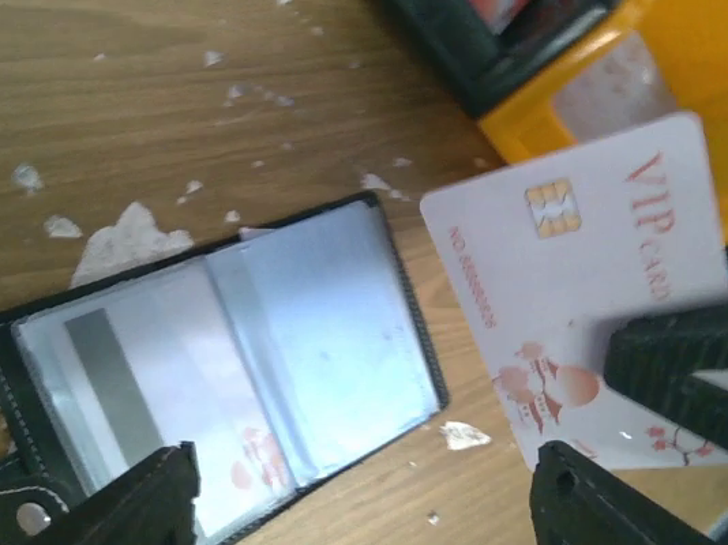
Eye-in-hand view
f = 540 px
1. In the camera view, which side of the thin credit card at 580,240, left or right, faces toward the gripper?
A. left
B. right
A
2. If the thin credit card at 580,240 were dragged vertically to the bottom of the photo, would the bottom-left quarter contain it?
A. yes
B. no
B
